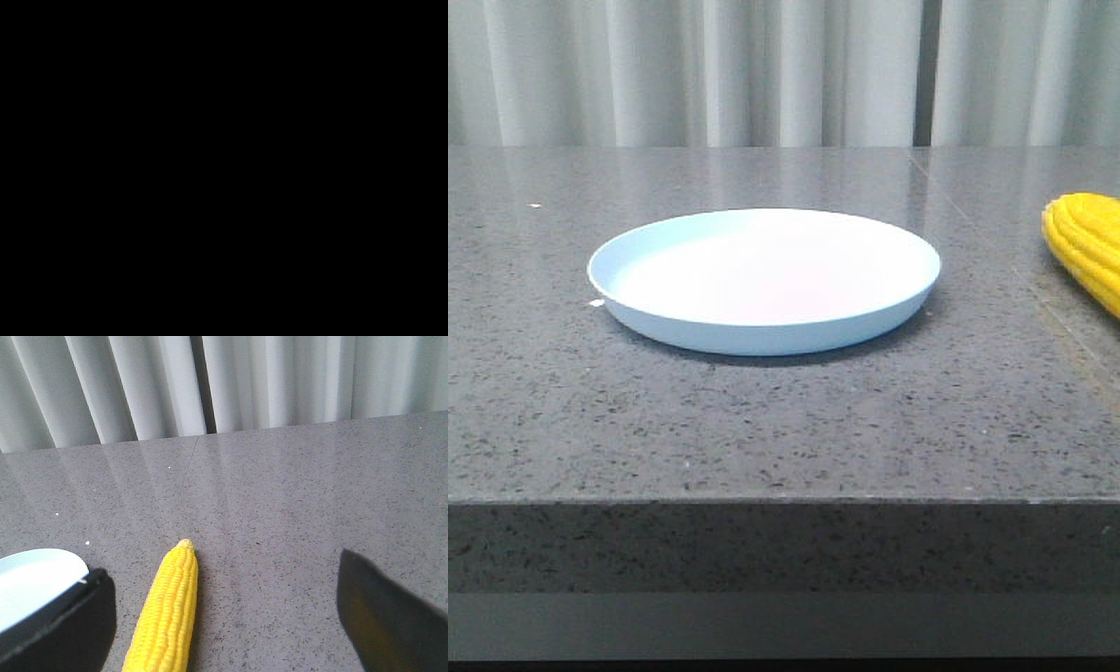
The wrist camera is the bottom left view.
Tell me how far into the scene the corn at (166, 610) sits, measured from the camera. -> The camera is separated from the corn at (166, 610) by 11.9 inches.
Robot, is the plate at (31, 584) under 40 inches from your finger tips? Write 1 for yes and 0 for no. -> 1
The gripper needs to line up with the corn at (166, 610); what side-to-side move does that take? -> The side-to-side move that centers the gripper on the corn at (166, 610) is 2.0 inches left.
